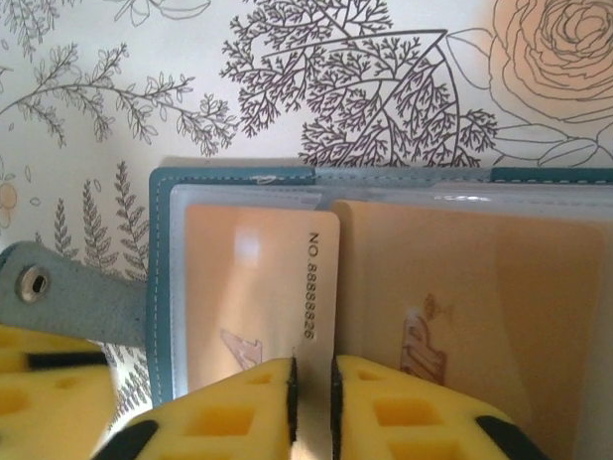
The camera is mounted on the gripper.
camera range to the spot at (185, 220): 0.116 metres
shallower of the spot at (218, 13) and the spot at (544, 224): the spot at (544, 224)
3D dist the spot at (185, 220) to the spot at (523, 295): 0.090 metres
the spot at (393, 13) → the spot at (218, 13) length: 0.054 metres
the spot at (393, 13) or the spot at (523, 295) farther away: the spot at (393, 13)
the spot at (260, 73) → the spot at (544, 224) length: 0.083 metres
camera range to the spot at (14, 323): 0.114 metres
the spot at (260, 73) camera distance: 0.112 metres
